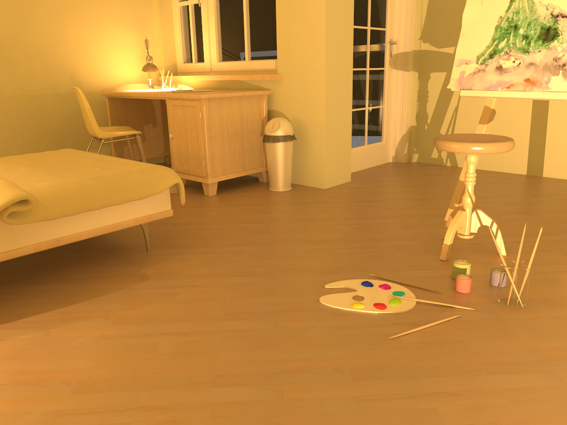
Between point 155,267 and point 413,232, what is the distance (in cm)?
137

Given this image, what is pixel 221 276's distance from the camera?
2153 mm

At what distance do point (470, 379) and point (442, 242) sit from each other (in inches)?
46.7

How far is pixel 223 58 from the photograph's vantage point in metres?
4.36

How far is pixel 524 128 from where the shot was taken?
3970 mm

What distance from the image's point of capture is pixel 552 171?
390 centimetres

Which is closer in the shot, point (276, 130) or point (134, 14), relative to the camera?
point (276, 130)

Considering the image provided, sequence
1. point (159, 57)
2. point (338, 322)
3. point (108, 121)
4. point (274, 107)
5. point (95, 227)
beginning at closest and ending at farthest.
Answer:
point (338, 322) < point (95, 227) < point (274, 107) < point (108, 121) < point (159, 57)

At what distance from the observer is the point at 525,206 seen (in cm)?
312

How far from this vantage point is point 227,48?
430 centimetres

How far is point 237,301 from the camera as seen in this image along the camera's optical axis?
75.6 inches

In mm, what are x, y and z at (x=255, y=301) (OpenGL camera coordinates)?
(-109, -347, -1919)

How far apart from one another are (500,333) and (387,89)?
321 centimetres

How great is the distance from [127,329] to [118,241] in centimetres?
100

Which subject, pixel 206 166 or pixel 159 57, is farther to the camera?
pixel 159 57

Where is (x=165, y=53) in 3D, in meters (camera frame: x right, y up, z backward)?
(-1.13, 1.52, -4.70)

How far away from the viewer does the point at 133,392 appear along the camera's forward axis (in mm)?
1384

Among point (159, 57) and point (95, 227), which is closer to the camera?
point (95, 227)

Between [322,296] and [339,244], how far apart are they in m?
0.63

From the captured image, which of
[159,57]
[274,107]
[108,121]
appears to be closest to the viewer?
[274,107]

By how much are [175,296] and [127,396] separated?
63cm

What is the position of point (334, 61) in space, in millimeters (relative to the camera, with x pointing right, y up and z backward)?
(363, 1086, -3521)

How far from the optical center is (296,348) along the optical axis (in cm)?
158
